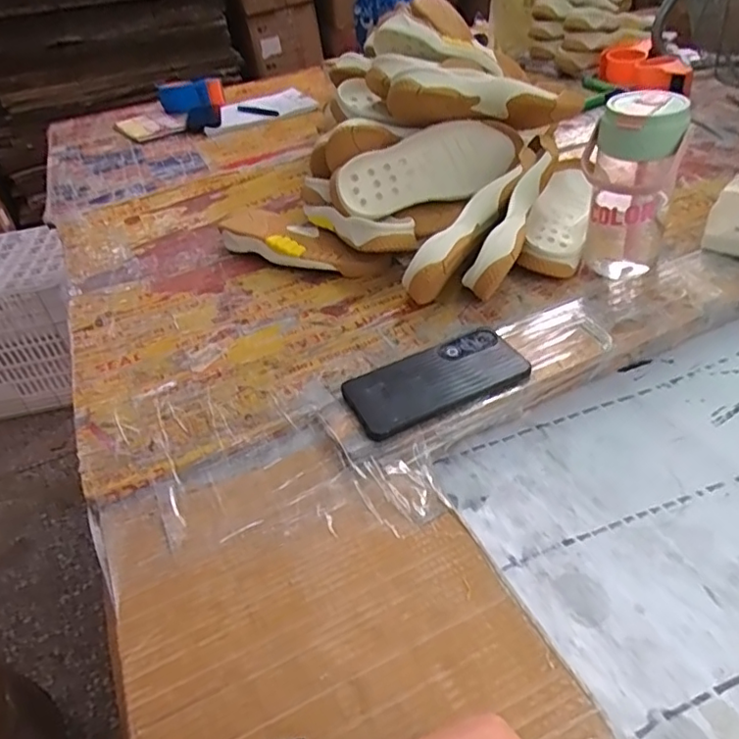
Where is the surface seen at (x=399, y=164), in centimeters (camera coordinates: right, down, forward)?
(3.9, -26.5, 75.4)

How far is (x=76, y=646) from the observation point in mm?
1180

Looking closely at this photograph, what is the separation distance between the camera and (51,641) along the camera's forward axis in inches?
46.80

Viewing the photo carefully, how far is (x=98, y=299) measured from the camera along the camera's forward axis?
76.8 centimetres

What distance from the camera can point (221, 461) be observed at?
532 mm

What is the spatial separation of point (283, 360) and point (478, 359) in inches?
8.12

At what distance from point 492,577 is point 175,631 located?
22.7cm

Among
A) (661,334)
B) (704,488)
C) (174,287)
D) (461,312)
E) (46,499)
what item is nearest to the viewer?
(704,488)

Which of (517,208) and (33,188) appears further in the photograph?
(33,188)

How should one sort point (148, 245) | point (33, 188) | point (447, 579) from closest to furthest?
point (447, 579) < point (148, 245) < point (33, 188)

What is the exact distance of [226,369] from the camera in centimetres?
62.3

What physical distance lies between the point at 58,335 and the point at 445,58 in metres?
1.34

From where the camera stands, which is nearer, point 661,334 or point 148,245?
point 661,334

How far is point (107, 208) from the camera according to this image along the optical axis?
1040mm

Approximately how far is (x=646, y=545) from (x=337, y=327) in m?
0.37

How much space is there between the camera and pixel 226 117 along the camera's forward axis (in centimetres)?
137.0

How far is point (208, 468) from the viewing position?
52.6 cm

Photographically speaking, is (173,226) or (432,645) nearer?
(432,645)

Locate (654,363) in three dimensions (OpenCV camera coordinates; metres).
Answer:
(0.309, -0.007, 0.634)

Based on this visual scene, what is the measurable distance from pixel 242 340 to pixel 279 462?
0.627 ft

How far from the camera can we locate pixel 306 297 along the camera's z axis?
721 mm

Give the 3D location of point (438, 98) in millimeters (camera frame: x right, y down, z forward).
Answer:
(83, -326, 703)

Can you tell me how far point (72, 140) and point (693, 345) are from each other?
1.40 meters
